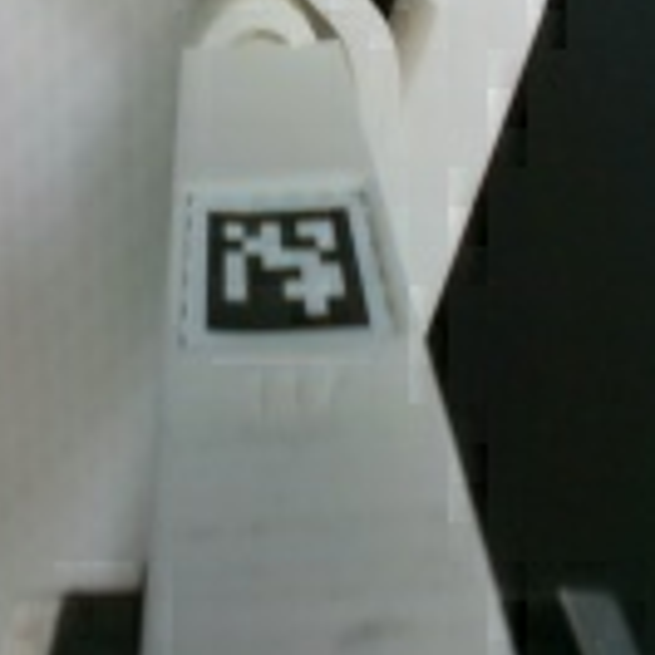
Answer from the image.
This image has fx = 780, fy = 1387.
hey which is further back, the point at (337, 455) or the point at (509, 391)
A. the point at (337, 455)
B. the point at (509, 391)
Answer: B
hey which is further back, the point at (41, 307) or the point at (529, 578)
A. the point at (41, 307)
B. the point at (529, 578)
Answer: B
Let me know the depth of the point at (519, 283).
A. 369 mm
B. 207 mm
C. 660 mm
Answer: B
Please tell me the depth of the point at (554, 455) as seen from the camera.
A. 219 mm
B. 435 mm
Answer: A
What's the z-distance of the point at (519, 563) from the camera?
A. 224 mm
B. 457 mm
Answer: A
